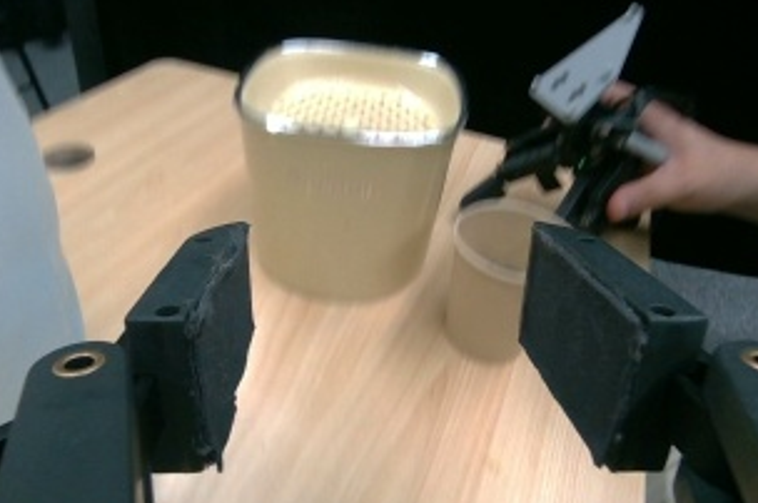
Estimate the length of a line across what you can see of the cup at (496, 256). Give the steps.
Real size ≈ 10.2 cm
Opposite edges: (465, 351), (515, 200)
Apparent size = √((515 − 465)² + (351 − 200)²) = 159 px
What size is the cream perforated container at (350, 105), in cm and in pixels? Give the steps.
Real size ≈ 19.3 cm
Opposite edges: (329, 298), (357, 43)
Apparent size = √((357 − 329)² + (298 − 43)²) = 257 px
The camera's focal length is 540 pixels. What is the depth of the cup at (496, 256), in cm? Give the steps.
Depth = focal length × real size ÷ apparent size = 540 × 10.2 ÷ 159 = 34.6 cm
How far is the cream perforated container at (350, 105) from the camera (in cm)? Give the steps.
Depth = focal length × real size ÷ apparent size = 540 × 19.3 ÷ 257 = 40.6 cm
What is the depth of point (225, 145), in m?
0.543
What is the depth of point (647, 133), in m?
0.391
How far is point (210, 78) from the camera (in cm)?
66.8
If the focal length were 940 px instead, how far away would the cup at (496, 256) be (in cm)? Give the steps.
Depth = focal length × real size ÷ apparent size = 940 × 10.2 ÷ 159 = 60.3 cm
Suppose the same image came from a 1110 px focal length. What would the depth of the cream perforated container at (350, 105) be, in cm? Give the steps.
Depth = focal length × real size ÷ apparent size = 1110 × 19.3 ÷ 257 = 83.4 cm
